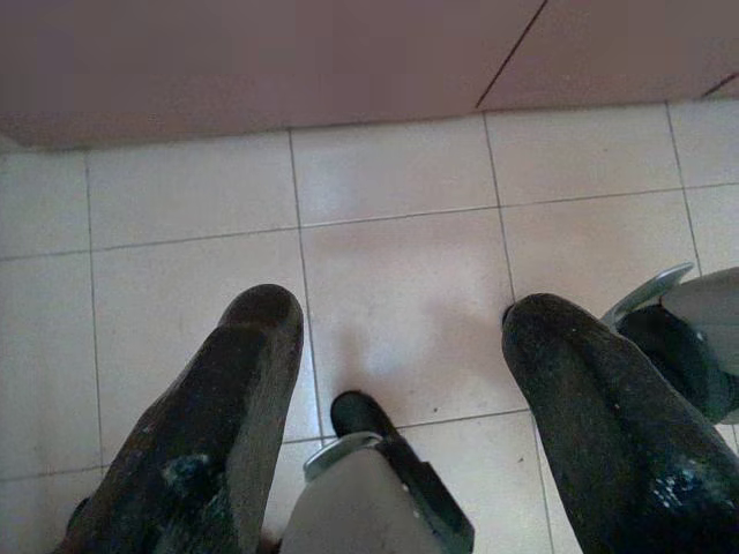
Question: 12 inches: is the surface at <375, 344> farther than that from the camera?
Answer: yes

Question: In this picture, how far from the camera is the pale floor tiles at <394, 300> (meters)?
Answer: ~0.655 meters

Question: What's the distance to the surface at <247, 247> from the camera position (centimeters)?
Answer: ~65.0 centimeters

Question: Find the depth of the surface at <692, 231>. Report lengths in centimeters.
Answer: ~68.5 centimeters

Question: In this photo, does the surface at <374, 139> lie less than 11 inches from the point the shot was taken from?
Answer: no

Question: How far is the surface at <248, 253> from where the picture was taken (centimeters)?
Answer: ~64.9 centimeters

